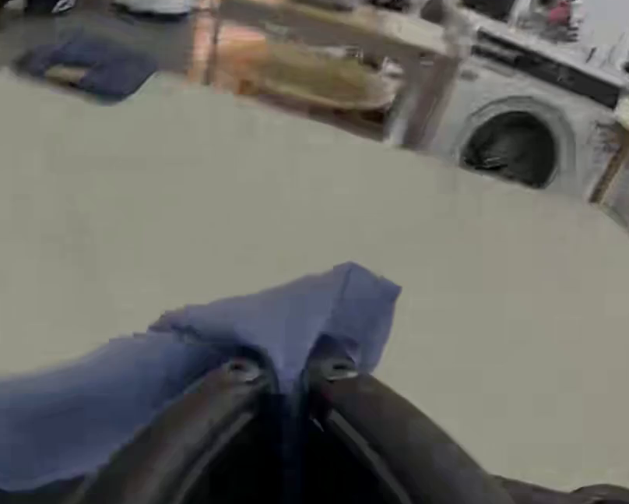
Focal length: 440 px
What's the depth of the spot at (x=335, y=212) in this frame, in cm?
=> 69.3 centimeters
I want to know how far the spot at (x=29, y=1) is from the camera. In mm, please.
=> 2428 millimeters
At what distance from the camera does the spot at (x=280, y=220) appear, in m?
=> 0.633 meters
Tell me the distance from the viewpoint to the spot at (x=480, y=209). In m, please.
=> 0.833 meters
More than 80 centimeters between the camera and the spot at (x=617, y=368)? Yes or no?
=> no
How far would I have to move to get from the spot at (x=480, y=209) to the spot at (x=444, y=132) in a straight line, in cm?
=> 60.9 centimeters
